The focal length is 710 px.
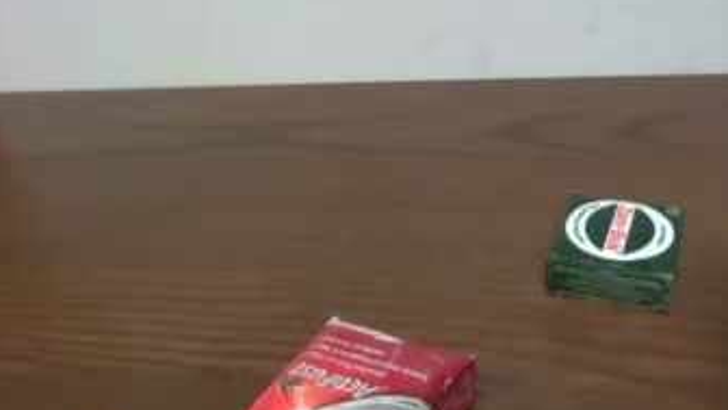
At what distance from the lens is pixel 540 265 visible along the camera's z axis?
15.17 inches

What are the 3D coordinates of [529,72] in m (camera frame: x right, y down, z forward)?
(0.144, -0.114, 0.597)

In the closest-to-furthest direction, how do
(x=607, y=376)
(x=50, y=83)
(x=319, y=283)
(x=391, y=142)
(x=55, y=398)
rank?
(x=607, y=376)
(x=55, y=398)
(x=319, y=283)
(x=391, y=142)
(x=50, y=83)

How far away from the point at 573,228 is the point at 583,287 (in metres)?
0.032

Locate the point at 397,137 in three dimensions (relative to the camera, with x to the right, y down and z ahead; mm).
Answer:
(27, -51, 540)

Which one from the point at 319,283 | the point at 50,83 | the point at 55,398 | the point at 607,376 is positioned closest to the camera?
the point at 607,376

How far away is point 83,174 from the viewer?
1.849ft

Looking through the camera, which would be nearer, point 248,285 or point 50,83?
point 248,285

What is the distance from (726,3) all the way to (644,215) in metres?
0.271

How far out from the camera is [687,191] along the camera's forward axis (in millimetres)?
423

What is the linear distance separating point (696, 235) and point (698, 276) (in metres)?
0.039

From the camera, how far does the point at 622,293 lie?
341mm

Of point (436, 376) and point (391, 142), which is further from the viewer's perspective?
point (391, 142)

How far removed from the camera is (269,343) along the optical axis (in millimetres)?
367

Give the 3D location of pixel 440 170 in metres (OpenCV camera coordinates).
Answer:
(0.055, -0.024, 0.491)

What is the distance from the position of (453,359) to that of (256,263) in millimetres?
173

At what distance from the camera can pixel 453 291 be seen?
37.7 centimetres

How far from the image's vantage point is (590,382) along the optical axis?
30.9cm

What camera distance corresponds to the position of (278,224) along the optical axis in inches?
18.18

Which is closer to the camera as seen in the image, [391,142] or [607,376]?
[607,376]

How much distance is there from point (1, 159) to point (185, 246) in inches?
9.67

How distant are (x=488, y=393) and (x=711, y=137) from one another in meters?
0.283

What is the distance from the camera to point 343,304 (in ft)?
1.257
